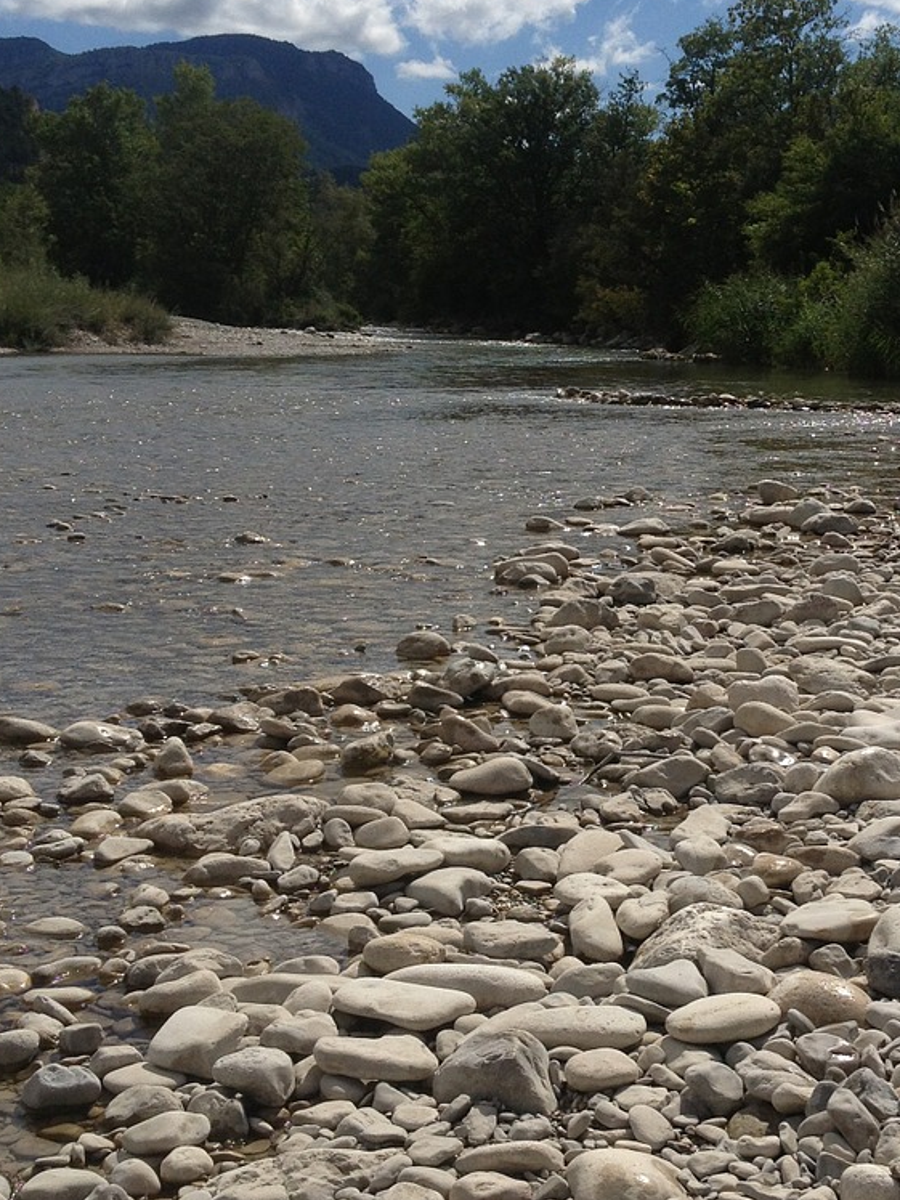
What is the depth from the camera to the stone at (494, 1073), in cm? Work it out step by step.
Opposite edges: (432, 1080), (556, 1096)
True span across the view ≈ 22.0 cm
Apparent span = √((556 − 432)² + (1096 − 1080)²) = 125 px
Focal length ≈ 1520 px
Distance from the camera = focal length × true span / apparent span = 1520 × 22.0 / 125 = 267.5 cm
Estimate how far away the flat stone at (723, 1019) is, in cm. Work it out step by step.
Opposite edges: (665, 1024), (782, 1012)
True span across the view ≈ 22.0 cm
Apparent span = √((782 − 665)² + (1024 − 1012)²) = 118 px
Distance from the camera = focal length × true span / apparent span = 1520 × 22.0 / 118 = 283.4 cm
